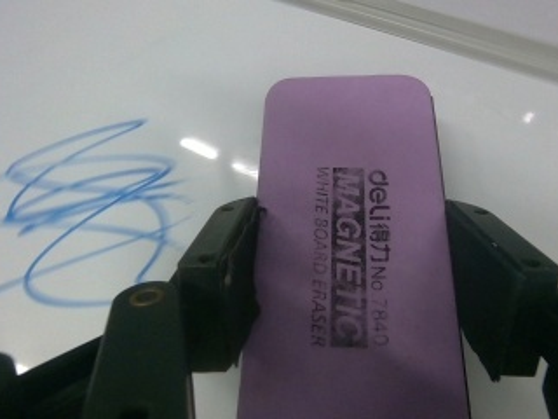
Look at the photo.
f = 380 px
Assess if the purple magnetic whiteboard eraser located at (x=347, y=175) is at a larger distance from the camera than the point at (x=272, y=27). (yes/no)
no
Assess if the point at (x=518, y=206) is at a larger distance from the camera than the point at (x=138, y=164). (yes/no)
no
Assess if the point at (x=166, y=320) is at a larger distance from the camera than the point at (x=499, y=191). (yes/no)
no
